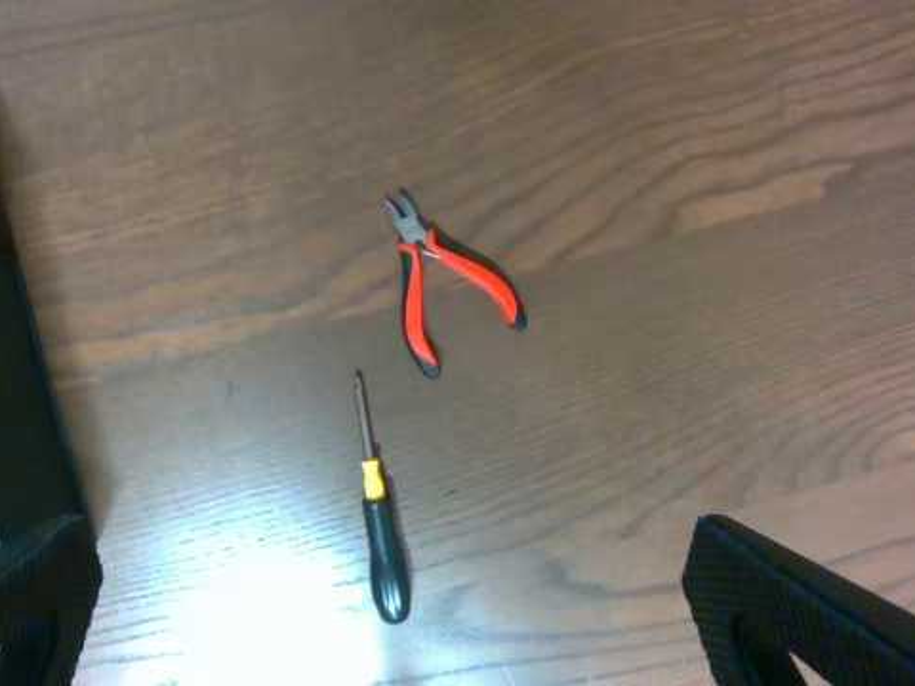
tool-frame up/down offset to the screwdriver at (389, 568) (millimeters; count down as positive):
206
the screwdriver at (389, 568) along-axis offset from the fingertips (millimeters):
208
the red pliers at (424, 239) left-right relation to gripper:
right
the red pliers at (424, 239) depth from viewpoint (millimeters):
365
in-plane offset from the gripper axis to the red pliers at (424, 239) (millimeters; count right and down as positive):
(20, 26)
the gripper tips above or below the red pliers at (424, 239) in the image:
below
